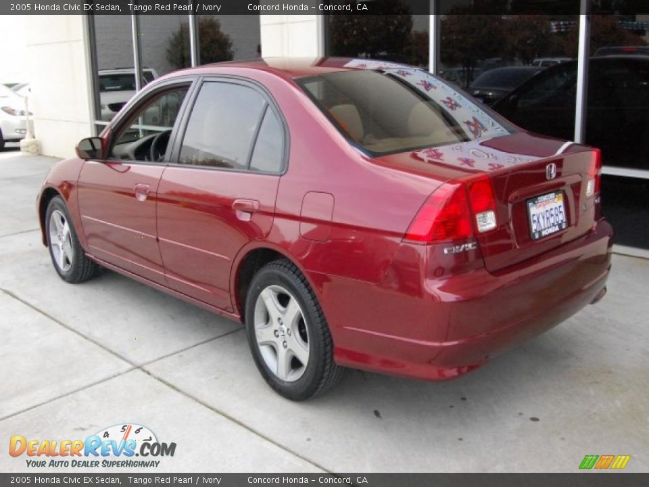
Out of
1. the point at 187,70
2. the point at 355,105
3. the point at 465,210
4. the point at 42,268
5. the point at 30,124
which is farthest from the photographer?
the point at 30,124

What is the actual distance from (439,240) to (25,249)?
5.20 meters

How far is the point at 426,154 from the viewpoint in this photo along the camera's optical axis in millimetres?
3439

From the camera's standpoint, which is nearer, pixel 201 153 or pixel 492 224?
pixel 492 224

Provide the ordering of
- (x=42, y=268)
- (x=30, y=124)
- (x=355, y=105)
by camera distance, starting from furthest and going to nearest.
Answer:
(x=30, y=124) > (x=42, y=268) > (x=355, y=105)

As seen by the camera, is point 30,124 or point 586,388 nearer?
point 586,388

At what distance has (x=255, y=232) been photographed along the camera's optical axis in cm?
371

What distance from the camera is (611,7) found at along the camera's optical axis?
603 cm

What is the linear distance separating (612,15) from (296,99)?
3.63 metres

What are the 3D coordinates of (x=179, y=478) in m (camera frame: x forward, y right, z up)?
(3.19, -0.64, -1.04)

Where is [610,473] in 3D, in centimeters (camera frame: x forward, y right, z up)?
(313, 124, -100)

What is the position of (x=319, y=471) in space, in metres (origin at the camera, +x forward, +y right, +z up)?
(3.21, -0.02, -1.01)

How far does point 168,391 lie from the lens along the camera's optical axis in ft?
13.0

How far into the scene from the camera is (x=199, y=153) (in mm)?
4242

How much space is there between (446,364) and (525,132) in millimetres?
1638

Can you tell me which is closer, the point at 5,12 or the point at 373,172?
the point at 373,172

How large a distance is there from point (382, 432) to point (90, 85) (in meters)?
10.2

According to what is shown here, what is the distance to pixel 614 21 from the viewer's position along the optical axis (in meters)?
6.02

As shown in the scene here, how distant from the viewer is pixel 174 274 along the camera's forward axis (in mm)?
4426

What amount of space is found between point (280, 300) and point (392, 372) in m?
0.81

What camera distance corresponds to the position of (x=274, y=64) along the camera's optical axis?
4.19 meters

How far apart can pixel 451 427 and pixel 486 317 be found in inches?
29.0

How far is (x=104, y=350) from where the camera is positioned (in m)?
4.54
